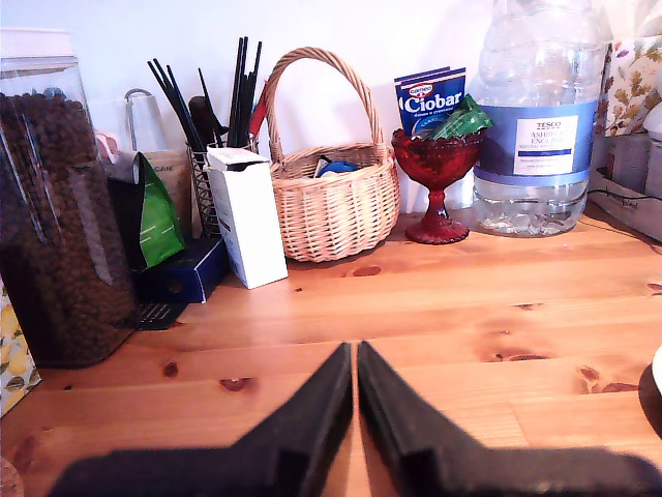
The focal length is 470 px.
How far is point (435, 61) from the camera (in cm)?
67.4
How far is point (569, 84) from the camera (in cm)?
56.2
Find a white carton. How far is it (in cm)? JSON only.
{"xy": [244, 201], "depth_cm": 51.6}
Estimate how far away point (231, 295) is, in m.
0.581
